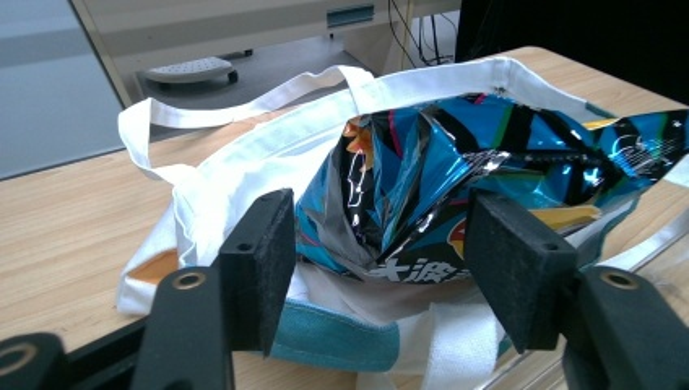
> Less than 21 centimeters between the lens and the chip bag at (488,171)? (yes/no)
yes
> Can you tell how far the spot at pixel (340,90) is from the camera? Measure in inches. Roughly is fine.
Depth: 14 inches.
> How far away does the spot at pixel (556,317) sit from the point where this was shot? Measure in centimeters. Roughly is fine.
That's 7 centimeters.
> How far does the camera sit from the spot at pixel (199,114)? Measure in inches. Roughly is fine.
Maybe 16 inches.
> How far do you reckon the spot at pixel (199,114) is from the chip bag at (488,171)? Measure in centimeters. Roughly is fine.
I'd say 39 centimeters.
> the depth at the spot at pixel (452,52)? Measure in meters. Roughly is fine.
Roughly 1.79 meters from the viewpoint.
